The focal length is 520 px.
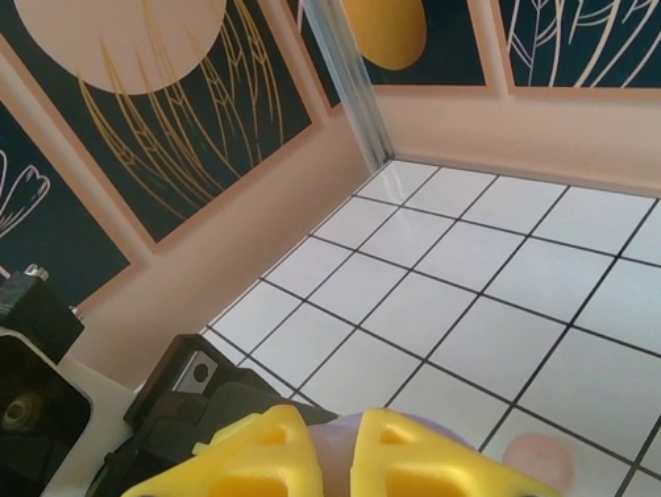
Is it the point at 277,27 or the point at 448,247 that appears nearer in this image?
the point at 448,247

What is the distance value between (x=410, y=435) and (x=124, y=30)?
2.193ft

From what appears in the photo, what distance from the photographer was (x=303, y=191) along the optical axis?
2.764ft

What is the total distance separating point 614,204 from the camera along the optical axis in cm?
58.7

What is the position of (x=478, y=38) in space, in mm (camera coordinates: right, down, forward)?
(183, -259, 643)

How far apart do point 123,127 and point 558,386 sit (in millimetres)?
566

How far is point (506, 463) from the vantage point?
0.414 meters

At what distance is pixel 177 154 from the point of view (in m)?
0.698

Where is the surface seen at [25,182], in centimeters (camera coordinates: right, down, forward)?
(-35.0, -7.6, 59.1)

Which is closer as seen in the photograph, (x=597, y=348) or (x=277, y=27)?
(x=597, y=348)

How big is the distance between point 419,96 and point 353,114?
12.5 cm

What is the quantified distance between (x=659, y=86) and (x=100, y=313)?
699 millimetres

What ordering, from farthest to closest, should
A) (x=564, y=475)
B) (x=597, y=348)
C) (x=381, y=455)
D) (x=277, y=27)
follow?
(x=277, y=27)
(x=597, y=348)
(x=564, y=475)
(x=381, y=455)

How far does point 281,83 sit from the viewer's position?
30.50 inches

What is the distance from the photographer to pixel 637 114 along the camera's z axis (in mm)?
560

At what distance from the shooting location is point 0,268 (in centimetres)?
59.4

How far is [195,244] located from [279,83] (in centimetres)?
26.8

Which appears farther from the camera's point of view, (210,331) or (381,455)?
(210,331)

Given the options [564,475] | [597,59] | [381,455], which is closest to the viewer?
[381,455]

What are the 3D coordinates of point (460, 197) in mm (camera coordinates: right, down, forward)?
(177, -70, 711)

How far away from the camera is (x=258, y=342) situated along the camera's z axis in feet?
2.115

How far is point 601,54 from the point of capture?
548mm

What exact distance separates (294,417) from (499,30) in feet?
2.080
